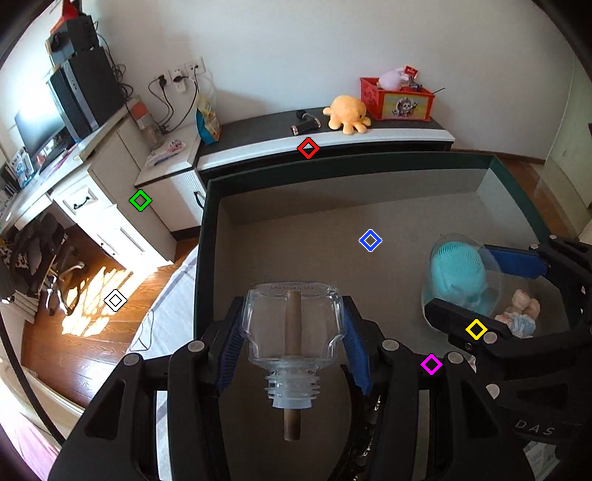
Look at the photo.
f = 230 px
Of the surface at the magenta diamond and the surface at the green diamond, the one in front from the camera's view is the surface at the magenta diamond.
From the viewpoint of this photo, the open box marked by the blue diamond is 17.6 centimetres away.
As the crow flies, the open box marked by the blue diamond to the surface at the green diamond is 99.6 centimetres.
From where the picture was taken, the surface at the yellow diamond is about 7.3 centimetres away.
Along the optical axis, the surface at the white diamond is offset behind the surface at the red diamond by 17.2 centimetres.
